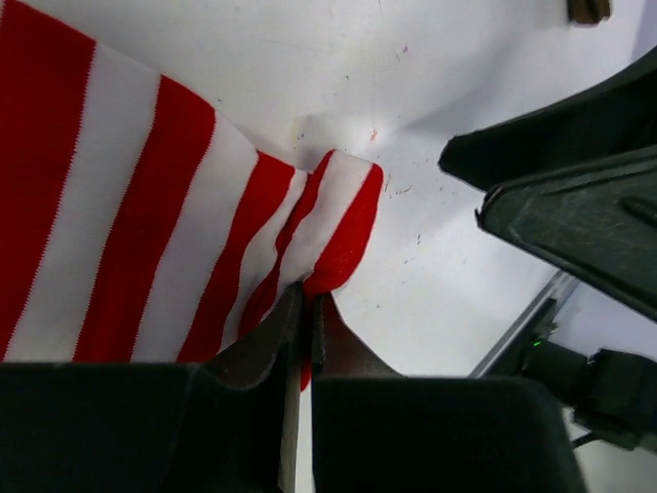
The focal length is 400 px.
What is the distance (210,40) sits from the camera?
11.8 cm

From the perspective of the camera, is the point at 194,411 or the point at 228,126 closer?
the point at 194,411

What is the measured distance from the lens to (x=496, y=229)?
11.1 cm

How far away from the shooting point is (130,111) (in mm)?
96

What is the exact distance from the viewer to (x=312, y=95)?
0.150 meters

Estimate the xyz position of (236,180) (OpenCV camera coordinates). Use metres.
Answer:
(-0.027, -0.021, 0.122)

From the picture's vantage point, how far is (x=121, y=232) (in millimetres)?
105

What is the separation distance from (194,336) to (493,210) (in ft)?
0.321

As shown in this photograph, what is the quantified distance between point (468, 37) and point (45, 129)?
0.209 m

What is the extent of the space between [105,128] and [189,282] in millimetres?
49

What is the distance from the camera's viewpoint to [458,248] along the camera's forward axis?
28.2 centimetres

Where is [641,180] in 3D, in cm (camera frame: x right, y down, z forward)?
(8.0, -1.8, 10.1)

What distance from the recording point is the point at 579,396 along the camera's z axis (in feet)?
1.334

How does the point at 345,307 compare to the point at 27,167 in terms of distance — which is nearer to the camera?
the point at 27,167

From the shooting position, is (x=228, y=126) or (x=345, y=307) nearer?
(x=228, y=126)

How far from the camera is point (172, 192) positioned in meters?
0.110

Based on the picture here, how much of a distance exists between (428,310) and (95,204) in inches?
8.82

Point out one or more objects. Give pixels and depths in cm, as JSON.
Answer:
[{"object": "striped fabric", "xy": [154, 236], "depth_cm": 11.1}]
